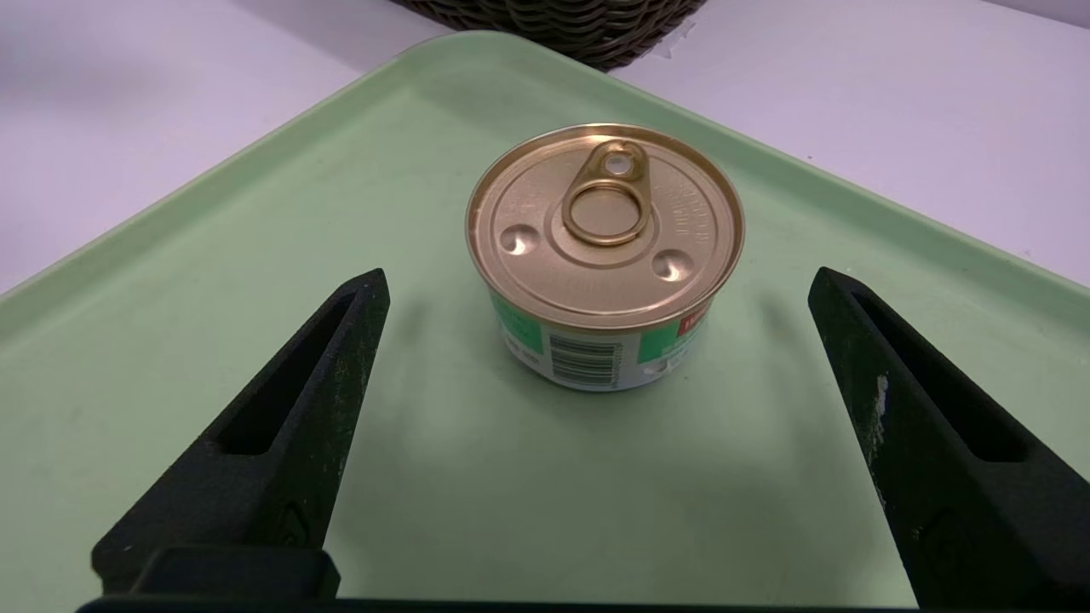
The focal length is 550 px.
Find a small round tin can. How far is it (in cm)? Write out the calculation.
Position in the image: (607, 226)
Edge pixels: (533, 367), (654, 131)
Size in pixels = sqrt((654 - 533)^2 + (367 - 131)^2) = 265 px
Real size ≈ 7.2 cm
Distance = focal length * real size / size in pixels = 550 * 7.2 / 265 = 14.9 cm
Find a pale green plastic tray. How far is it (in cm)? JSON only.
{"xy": [671, 492], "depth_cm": 13.2}
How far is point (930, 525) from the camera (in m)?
0.076
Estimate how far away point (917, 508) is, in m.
0.079
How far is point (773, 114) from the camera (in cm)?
21.3
